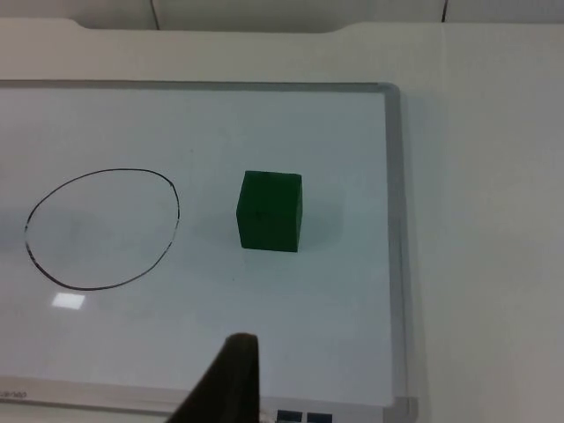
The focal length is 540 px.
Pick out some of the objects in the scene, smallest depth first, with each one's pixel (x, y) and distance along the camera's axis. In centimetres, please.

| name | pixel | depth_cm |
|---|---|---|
| green cube | [269, 211] | 43.3 |
| whiteboard | [122, 262] | 47.5 |

